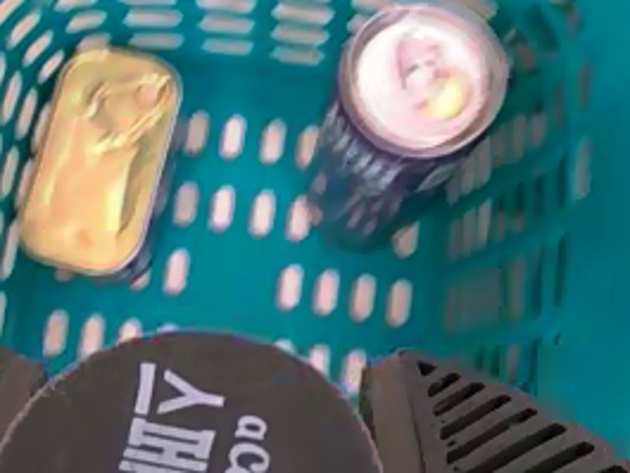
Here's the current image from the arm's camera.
Query: What's the physical length of the gold-lidded tin at 98,174? Roughly is fine.
Result: That's around 104 millimetres.
Query: Ignore everything else; how wide is the gold-lidded tin at 98,174? Roughly is fine.
Result: Looks like 56 millimetres.
